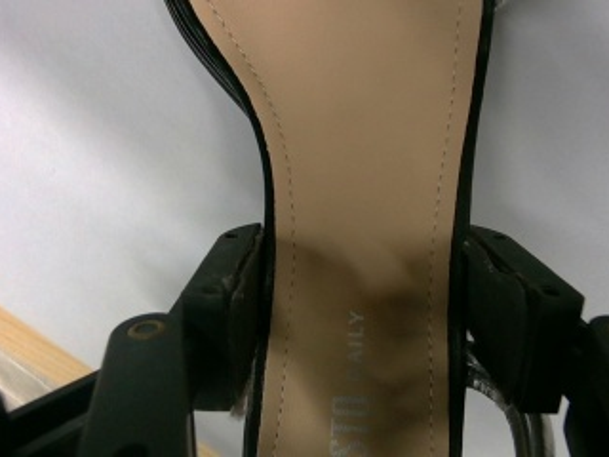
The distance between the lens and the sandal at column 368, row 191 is 8.9 cm.
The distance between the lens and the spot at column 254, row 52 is 8.7 cm.
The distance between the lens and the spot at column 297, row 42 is 8.6 cm.
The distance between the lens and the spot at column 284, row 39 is 8.6 cm.
